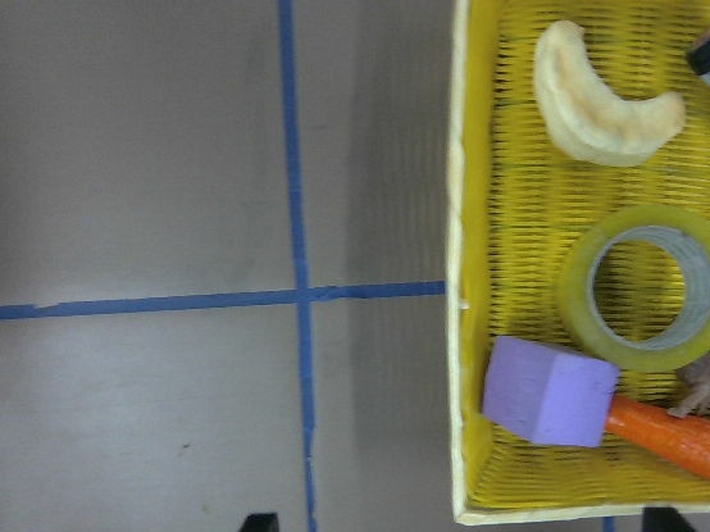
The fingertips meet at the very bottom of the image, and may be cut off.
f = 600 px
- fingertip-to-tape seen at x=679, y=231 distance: 30.1 cm
